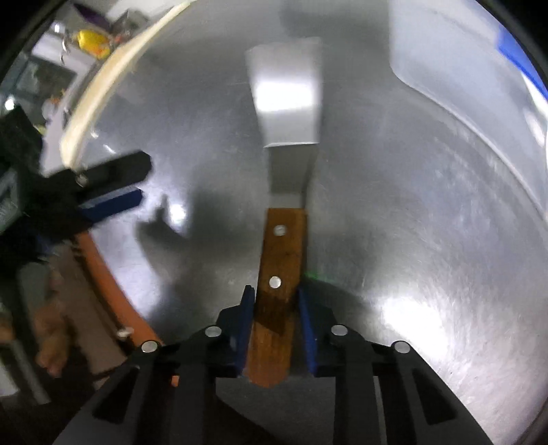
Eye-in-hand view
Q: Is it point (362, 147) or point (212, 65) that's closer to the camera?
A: Point (362, 147).
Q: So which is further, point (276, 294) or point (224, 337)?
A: Point (276, 294).
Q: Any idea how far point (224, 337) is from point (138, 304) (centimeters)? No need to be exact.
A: 17cm.
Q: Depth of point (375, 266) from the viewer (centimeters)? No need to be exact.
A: 13cm.
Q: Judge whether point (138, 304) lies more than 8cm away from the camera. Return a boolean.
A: True
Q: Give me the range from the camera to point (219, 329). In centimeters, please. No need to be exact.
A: 8cm.
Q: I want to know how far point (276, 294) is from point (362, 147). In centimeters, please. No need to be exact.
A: 12cm.
